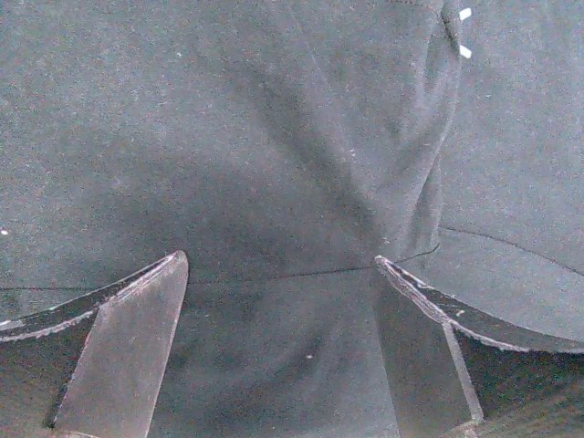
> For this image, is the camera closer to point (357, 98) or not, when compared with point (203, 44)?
no
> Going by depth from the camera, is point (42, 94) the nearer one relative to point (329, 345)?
yes
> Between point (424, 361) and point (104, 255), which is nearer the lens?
point (424, 361)
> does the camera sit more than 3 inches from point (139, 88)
yes
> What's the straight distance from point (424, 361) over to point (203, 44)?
5.4 inches
